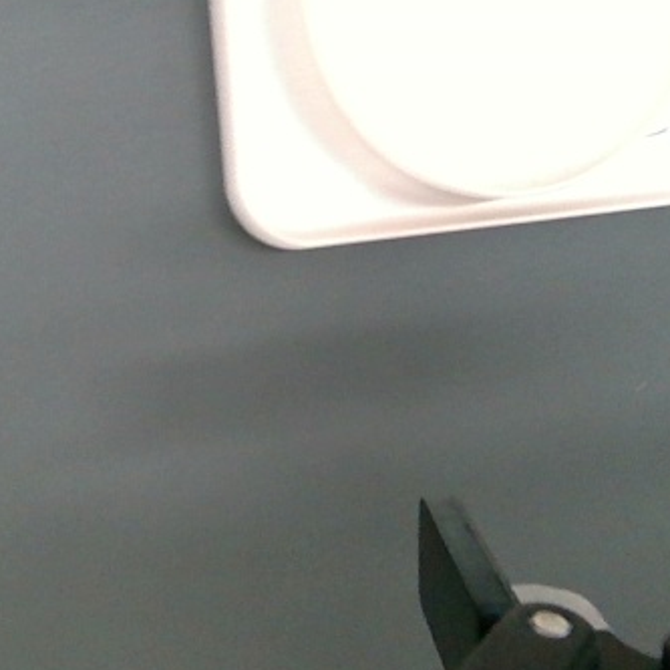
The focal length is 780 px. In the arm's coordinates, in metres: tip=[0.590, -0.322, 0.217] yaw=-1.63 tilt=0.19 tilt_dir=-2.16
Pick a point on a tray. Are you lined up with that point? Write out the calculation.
Tray: at (258, 27)
Going straight down, the gripper lands at: (146, 301)
Error right in the image: about 0.056 m
Error up in the image: about 0.130 m
Image right, in the arm's axes = (cos(yaw), sin(yaw)) = (cos(-1.63), sin(-1.63)) = (-0.059, -0.998)
Image up, in the arm's axes = (-sin(yaw), cos(yaw)) = (0.998, -0.059)
Move = error right * image right + error up * image up = 0.056 * (-0.059, -0.998) + 0.130 * (0.998, -0.059) = (0.126, -0.064) m
Goal = tip + move = (0.590, -0.322) + (0.126, -0.064) = (0.716, -0.386) m
Length of the move = sqrt(0.126^2 + (-0.064)^2) = 0.141 m
Lined up (within 0.02 m)? 0.141 >= 0.02, so no
